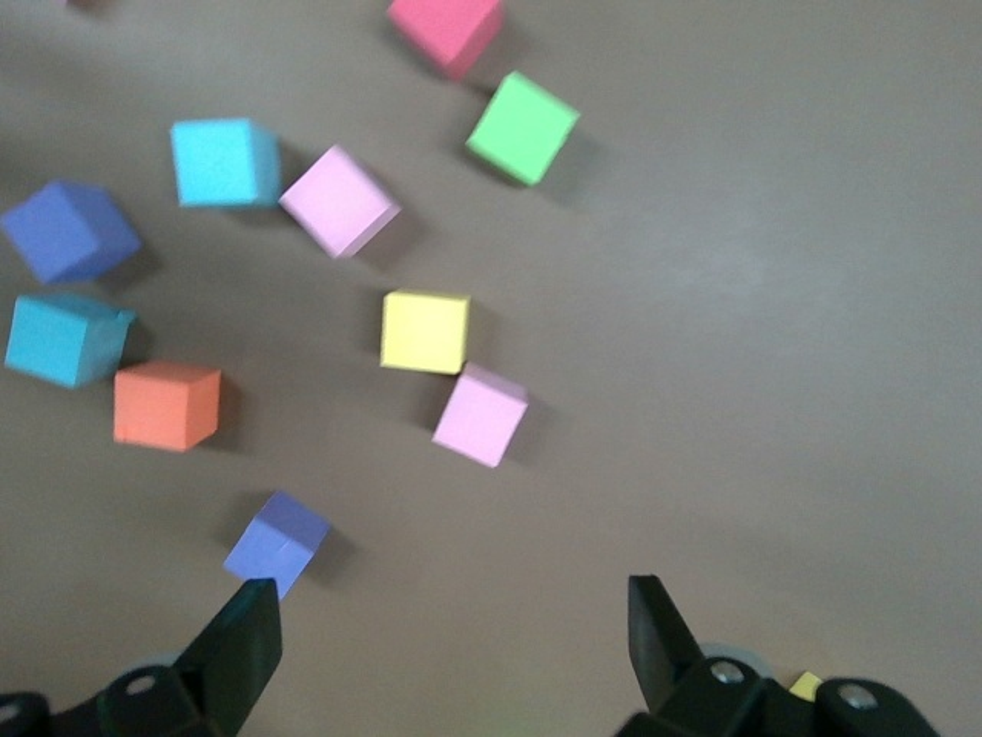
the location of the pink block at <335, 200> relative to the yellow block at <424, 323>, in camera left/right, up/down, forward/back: 2.7 inches left, 3.7 inches up and 0.7 inches back
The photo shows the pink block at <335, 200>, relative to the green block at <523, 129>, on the left.
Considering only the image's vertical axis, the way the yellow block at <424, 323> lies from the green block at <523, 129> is down.
